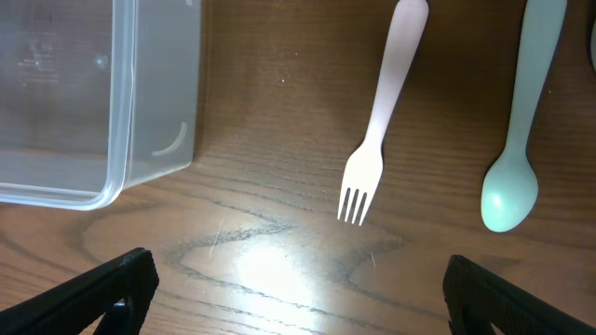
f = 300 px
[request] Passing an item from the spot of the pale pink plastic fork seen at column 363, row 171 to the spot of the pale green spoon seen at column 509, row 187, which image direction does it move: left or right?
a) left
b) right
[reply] b
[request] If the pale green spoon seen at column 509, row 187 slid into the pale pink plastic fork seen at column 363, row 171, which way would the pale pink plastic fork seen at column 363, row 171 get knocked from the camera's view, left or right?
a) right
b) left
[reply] b
